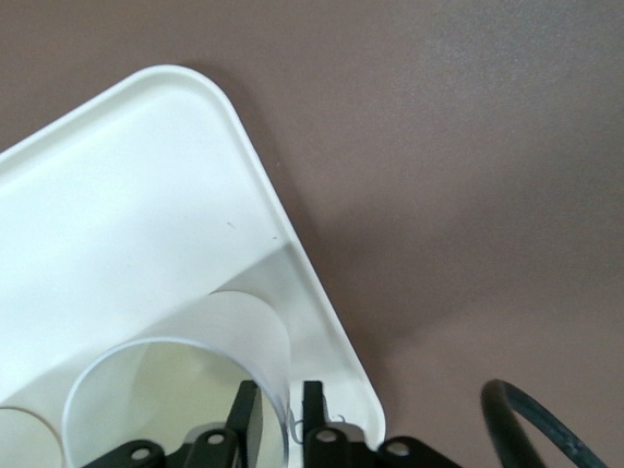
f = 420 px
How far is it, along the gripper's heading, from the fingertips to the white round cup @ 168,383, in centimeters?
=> Roughly 3.7 centimeters.
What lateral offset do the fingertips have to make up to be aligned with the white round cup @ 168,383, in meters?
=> 0.056 meters left or so.
